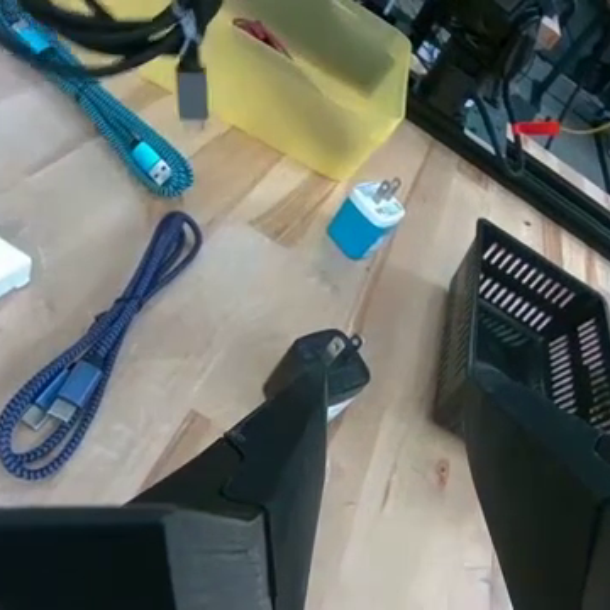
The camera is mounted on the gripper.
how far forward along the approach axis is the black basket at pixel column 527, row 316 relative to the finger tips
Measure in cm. 28.2cm forward.
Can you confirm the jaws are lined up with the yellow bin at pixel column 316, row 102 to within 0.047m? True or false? false
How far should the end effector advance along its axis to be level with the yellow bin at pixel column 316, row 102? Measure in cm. 30.0cm from the fingertips.
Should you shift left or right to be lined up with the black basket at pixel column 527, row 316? It's right for the black basket at pixel column 527, row 316.
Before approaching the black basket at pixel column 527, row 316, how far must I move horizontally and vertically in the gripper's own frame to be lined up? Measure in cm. Shift 11.8cm right and 9.8cm down.
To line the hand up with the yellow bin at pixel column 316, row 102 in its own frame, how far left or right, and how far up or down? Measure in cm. Go 3.6cm left and 5.0cm up.
